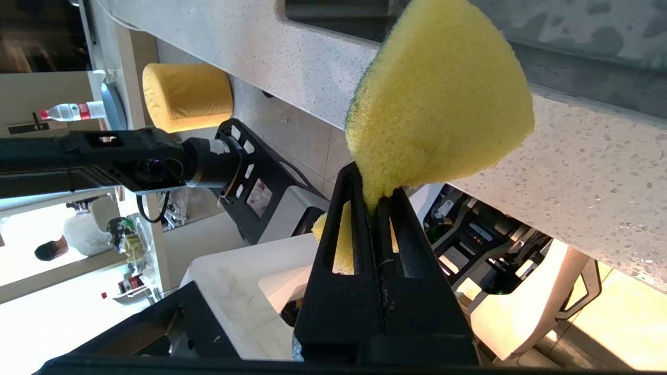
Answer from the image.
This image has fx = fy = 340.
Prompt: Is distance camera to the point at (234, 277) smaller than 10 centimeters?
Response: no

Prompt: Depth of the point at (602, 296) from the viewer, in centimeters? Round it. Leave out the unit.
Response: 101

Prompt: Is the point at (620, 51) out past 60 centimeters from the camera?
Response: no

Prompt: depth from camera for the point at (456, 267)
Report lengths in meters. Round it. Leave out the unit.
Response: 0.96

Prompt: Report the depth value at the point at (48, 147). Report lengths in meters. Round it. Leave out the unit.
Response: 0.38

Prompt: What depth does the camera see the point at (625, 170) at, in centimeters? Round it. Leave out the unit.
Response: 22

